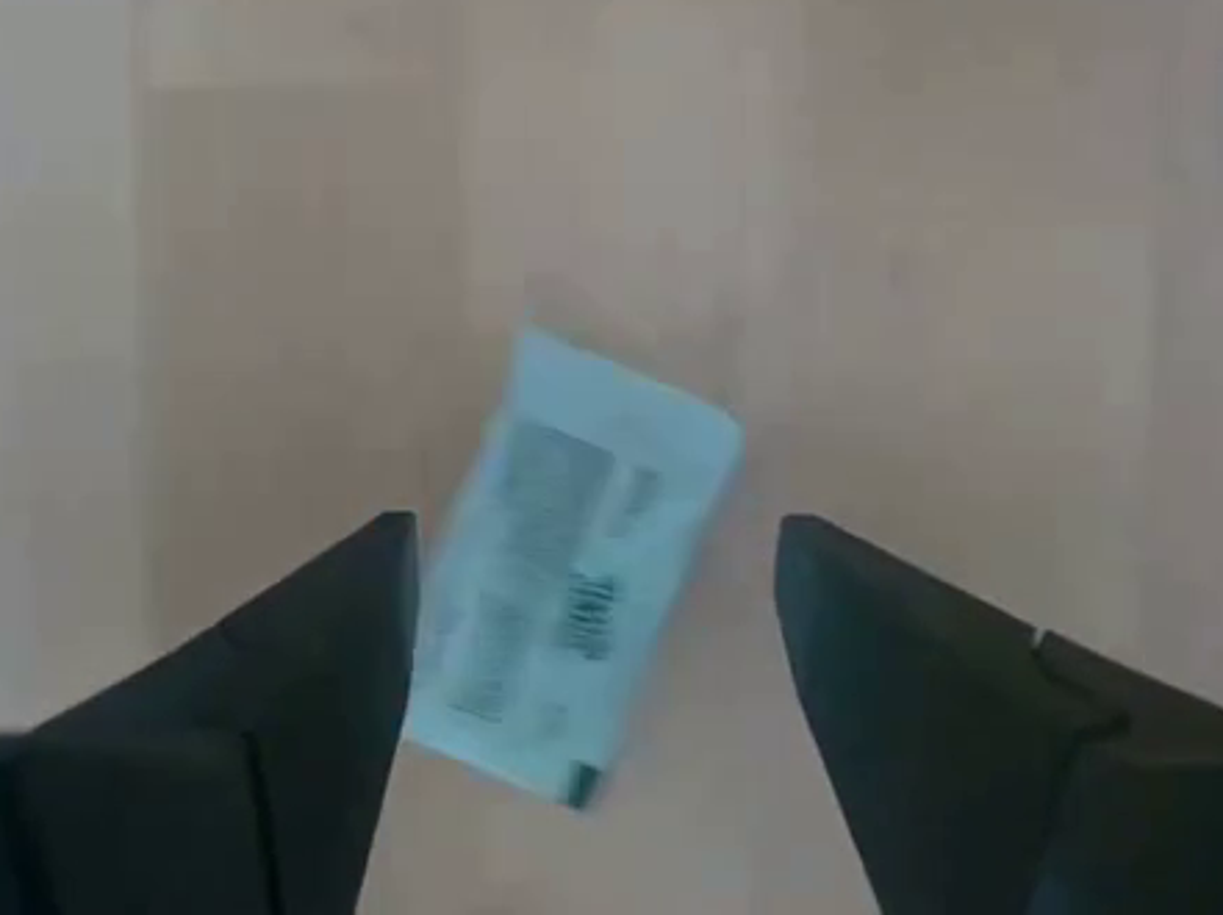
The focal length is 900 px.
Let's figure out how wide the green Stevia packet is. 3 cm.
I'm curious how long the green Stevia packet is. 6 cm.
